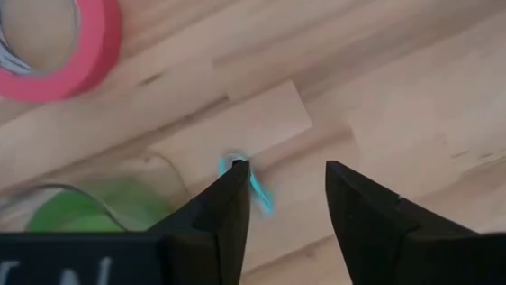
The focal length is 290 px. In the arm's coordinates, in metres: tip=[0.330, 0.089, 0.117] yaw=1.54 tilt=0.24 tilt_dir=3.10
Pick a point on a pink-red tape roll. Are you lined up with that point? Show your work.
Pink-red tape roll: pixel (40, 27)
Spot straight below the gripper: (276, 131)
Gap right in the image ~ -0.186 m
Gap up in the image ~ 0.084 m
Image right, in the arm's axes = (cos(yaw), sin(yaw)) = (cos(1.54), sin(1.54)) = (0.031, 1.000)
Image up, in the arm's axes = (-sin(yaw), cos(yaw)) = (-1.000, 0.031)
Move = gap right * image right + gap up * image up = -0.186 * (0.031, 1.000) + 0.084 * (-1.000, 0.031) = (-0.090, -0.183) m
Goal = tip + move = (0.330, 0.089) + (-0.090, -0.183) = (0.240, -0.094) m
Length of the move = sqrt((-0.090)**2 + (-0.183)**2) = 0.204 m
Lined up (within 0.02 m)? 0.204 >= 0.02, so no
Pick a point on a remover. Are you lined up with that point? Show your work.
Remover: pixel (258, 192)
Spot straight below the gripper: (276, 131)
Gap right in the image ~ -0.014 m
Gap up in the image ~ -0.050 m
Image right, in the arm's axes = (cos(yaw), sin(yaw)) = (cos(1.54), sin(1.54)) = (0.031, 1.000)
Image up, in the arm's axes = (-sin(yaw), cos(yaw)) = (-1.000, 0.031)
Move = gap right * image right + gap up * image up = -0.014 * (0.031, 1.000) + (-0.050) * (-1.000, 0.031) = (0.050, -0.016) m
Goal = tip + move = (0.330, 0.089) + (0.050, -0.016) = (0.380, 0.073) m
Length of the move = sqrt(0.050**2 + (-0.016)**2) = 0.052 m
Lined up (within 0.02 m)? 0.052 >= 0.02, so no
